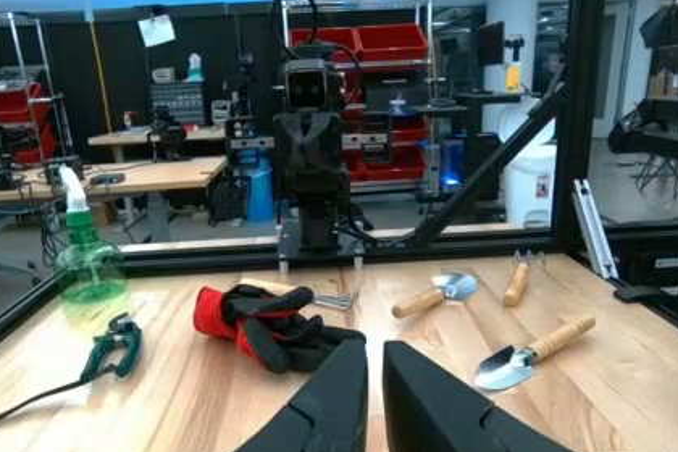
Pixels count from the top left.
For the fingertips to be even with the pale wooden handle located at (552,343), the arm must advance thirty-four centimetres.
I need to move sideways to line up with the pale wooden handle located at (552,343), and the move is twenty centimetres right.
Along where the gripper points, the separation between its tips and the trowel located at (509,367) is thirty-one centimetres.
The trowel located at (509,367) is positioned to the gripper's right.
